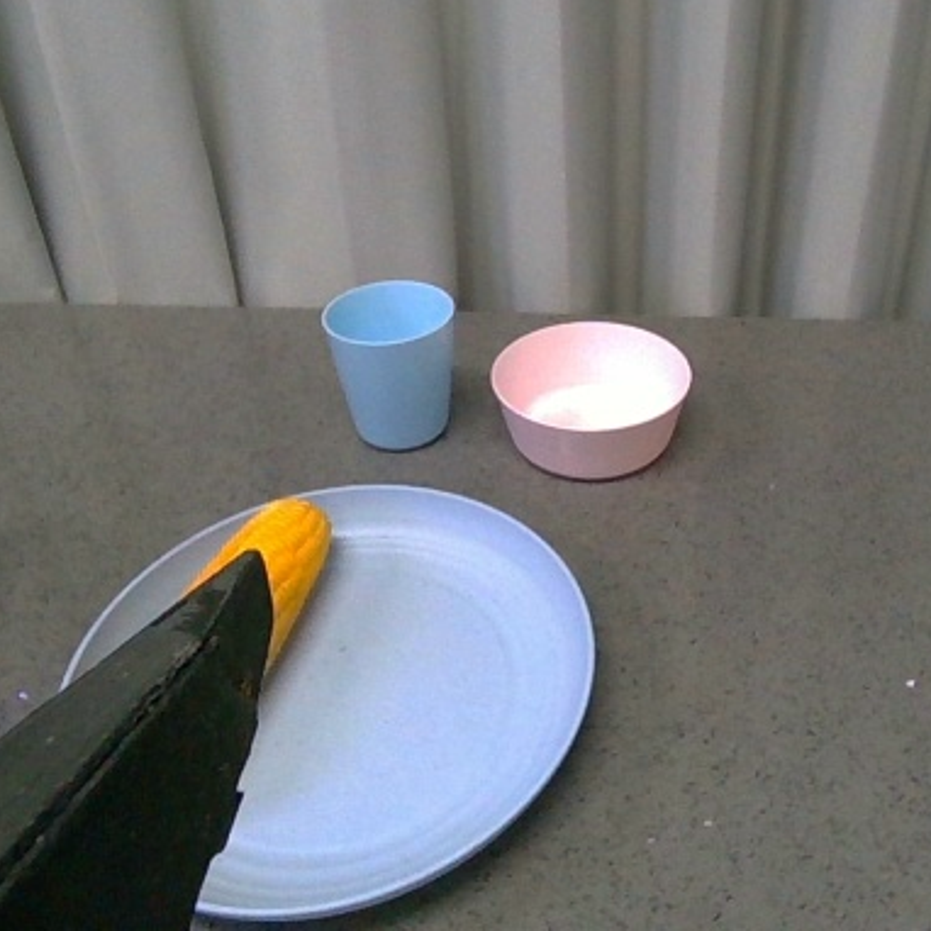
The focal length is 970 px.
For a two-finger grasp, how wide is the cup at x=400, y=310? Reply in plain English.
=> From the image, the width of the cup at x=400, y=310 is estimated at 67 mm.
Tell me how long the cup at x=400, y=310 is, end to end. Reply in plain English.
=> The real-world length of the cup at x=400, y=310 comes to approximately 105 mm.
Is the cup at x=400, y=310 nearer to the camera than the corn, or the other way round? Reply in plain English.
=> Looking at the corn and the cup at x=400, y=310, the camera sits closer to the corn.
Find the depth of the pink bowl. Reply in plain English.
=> From the viewpoint of this photo, the pink bowl is 635 mm away.
